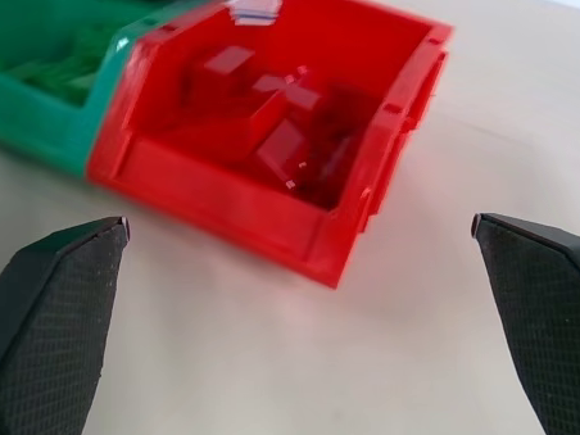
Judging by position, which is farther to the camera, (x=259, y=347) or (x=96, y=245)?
(x=259, y=347)

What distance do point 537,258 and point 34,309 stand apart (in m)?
0.075

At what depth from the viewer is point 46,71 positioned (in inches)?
11.26

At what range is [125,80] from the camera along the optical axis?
21.4cm

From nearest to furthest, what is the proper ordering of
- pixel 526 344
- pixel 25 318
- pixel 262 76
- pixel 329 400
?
1. pixel 25 318
2. pixel 526 344
3. pixel 329 400
4. pixel 262 76

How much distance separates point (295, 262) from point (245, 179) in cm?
4.3

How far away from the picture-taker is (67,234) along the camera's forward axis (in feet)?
0.279

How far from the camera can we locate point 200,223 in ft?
0.737

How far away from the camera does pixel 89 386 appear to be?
0.269 ft

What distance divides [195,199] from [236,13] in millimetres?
114

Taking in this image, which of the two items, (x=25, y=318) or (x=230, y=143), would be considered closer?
(x=25, y=318)

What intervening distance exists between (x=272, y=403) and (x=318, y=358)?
27 mm

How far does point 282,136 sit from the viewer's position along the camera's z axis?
10.00 inches

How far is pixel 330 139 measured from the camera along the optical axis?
285 millimetres

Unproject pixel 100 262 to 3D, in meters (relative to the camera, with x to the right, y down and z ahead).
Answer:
(-0.033, 0.008, 0.089)

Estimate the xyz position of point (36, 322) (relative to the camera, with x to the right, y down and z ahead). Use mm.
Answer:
(-32, 13, 64)

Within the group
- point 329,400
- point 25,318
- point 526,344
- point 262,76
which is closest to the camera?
point 25,318

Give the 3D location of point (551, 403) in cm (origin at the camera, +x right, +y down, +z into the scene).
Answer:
(4.0, 2.8, 7.8)

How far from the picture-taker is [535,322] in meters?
0.083

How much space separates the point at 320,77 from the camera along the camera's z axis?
326mm

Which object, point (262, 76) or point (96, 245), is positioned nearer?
point (96, 245)

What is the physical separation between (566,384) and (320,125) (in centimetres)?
22.4

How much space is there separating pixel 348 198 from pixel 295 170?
0.171 ft
